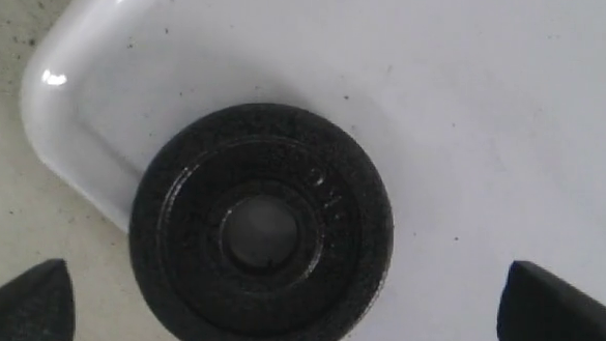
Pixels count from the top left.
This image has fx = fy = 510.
<question>Gripper aimed at the plate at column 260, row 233, within 1.1 cm? True or false?</question>
<answer>false</answer>
<question>If I want the fingers aimed exactly at the tray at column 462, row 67, how do I shift them without going forward? A rough figure will do. Reply in plain English.</question>
<answer>Go 6 cm right and 4 cm up.</answer>
<question>The tray — depth? A rough figure will do. Reply in plain English.</question>
<answer>Around 19 cm.</answer>
<question>Along the approach direction, how far is the plate past the fingertips? A rough figure will do. Reply in plain English.</question>
<answer>7 cm.</answer>
